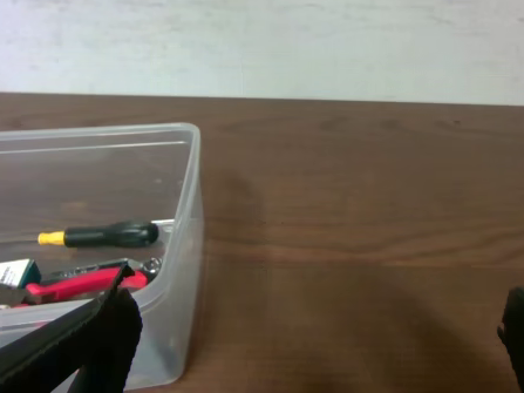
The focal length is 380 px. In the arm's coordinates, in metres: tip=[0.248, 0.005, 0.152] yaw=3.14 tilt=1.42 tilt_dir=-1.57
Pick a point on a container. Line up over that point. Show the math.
Container: at (38, 181)
Spot straight below the gripper: below the image
Offset right in the image ~ -0.240 m
Offset up in the image ~ 0.206 m
Image right, in the arm's axes = (cos(yaw), sin(yaw)) = (cos(3.14), sin(3.14)) = (-1.000, 0.002)
Image up, in the arm's axes = (-sin(yaw), cos(yaw)) = (-0.002, -1.000)
Move = offset right * image right + offset up * image up = -0.240 * (-1.000, 0.002) + 0.206 * (-0.002, -1.000) = (0.240, -0.206) m
New position = tip + move = (0.248, 0.005) + (0.240, -0.206) = (0.488, -0.201) m
Length of the move = sqrt(0.240**2 + (-0.206)**2) = 0.316 m
Lined up before the move (within 0.02 m)? 0.316 >= 0.02, so no
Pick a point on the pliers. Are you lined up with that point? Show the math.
Pliers: at (35, 293)
Spot straight below the gripper: below the image
Offset right in the image ~ -0.186 m
Offset up in the image ~ 0.104 m
Image right, in the arm's axes = (cos(yaw), sin(yaw)) = (cos(3.14), sin(3.14)) = (-1.000, 0.002)
Image up, in the arm's axes = (-sin(yaw), cos(yaw)) = (-0.002, -1.000)
Move = offset right * image right + offset up * image up = -0.186 * (-1.000, 0.002) + 0.104 * (-0.002, -1.000) = (0.186, -0.104) m
New position = tip + move = (0.248, 0.005) + (0.186, -0.104) = (0.434, -0.099) m
Length of the move = sqrt(0.186**2 + (-0.104)**2) = 0.213 m
Lined up (within 0.02 m)? 0.213 >= 0.02, so no
